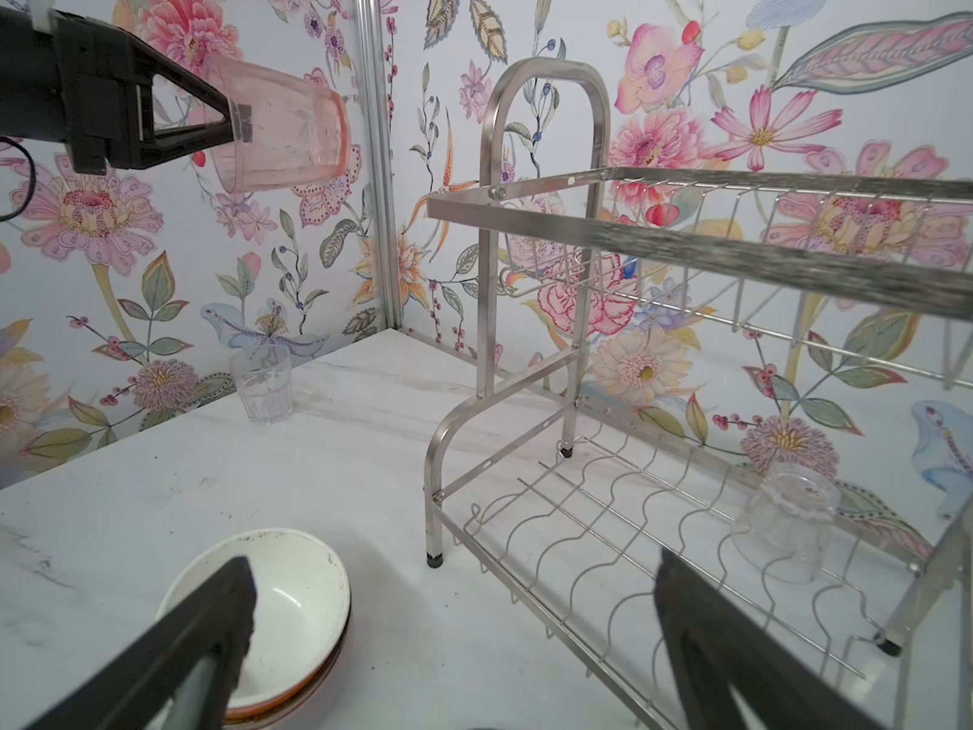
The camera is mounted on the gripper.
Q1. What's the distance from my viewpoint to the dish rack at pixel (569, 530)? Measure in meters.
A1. 0.441 meters.

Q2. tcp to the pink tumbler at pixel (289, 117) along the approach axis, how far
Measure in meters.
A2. 0.232 meters.

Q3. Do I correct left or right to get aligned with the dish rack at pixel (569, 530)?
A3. Right.

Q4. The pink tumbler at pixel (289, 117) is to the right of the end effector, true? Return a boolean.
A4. False

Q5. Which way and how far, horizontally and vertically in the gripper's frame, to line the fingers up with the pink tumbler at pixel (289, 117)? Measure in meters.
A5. Left: 0.098 meters, up: 0.092 meters.

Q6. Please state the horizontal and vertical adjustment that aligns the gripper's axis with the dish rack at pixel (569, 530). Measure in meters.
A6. Right: 0.133 meters, down: 0.278 meters.

